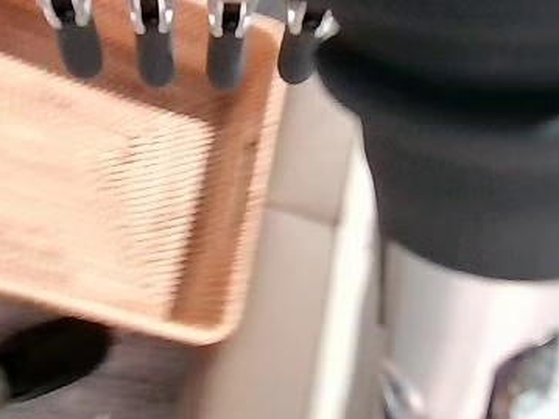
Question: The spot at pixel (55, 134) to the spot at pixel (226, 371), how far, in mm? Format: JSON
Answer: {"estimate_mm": 299}

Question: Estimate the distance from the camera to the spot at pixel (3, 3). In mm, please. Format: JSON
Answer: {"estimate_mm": 487}

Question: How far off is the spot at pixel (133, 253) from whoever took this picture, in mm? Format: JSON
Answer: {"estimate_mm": 489}

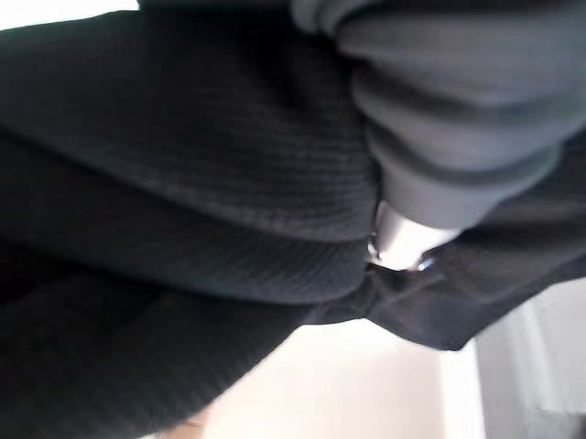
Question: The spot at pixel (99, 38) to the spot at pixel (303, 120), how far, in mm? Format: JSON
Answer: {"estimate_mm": 46}

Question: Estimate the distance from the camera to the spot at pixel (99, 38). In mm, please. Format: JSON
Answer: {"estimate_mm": 60}

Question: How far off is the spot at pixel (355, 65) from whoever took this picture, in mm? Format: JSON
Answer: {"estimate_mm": 60}

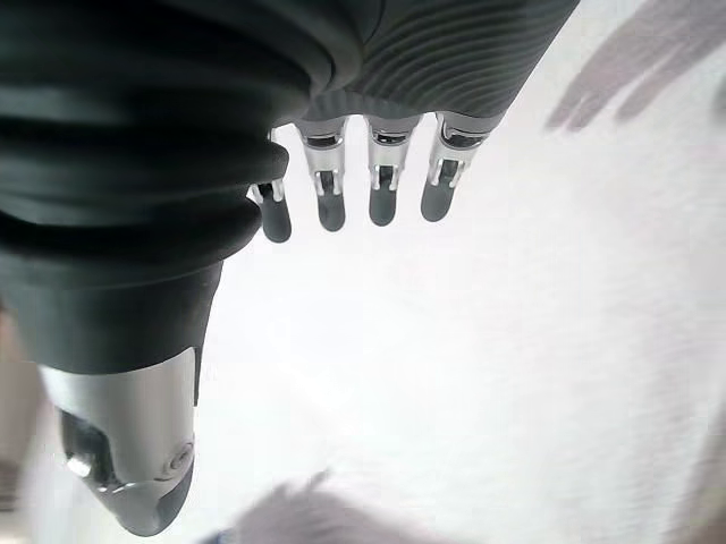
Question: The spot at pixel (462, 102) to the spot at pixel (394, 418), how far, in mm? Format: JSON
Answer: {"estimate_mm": 236}

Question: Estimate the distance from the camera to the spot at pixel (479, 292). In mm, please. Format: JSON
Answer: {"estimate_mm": 261}

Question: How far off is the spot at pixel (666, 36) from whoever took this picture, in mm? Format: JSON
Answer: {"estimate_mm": 232}

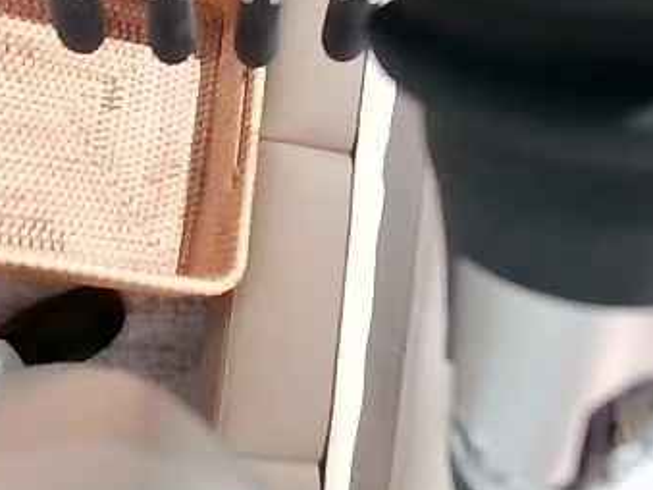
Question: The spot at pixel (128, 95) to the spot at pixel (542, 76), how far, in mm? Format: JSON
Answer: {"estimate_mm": 545}

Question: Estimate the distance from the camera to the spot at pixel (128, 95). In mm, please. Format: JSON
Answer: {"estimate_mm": 550}

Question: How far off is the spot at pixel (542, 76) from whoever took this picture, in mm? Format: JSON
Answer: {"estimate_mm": 61}

